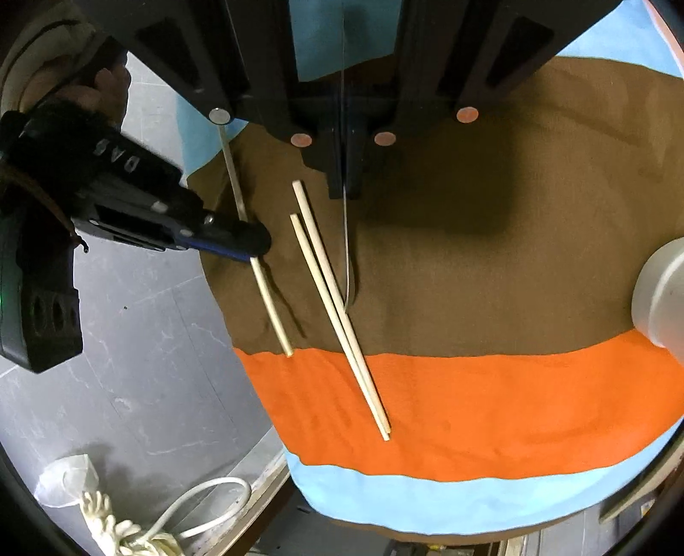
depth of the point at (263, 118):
6.6 centimetres
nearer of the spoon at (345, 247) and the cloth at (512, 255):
the cloth
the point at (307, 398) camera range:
19.9 centimetres
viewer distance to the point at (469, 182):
11.0 centimetres
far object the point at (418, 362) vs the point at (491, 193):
the point at (418, 362)
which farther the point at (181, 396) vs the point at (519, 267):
the point at (181, 396)
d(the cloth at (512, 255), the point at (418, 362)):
8.2 centimetres
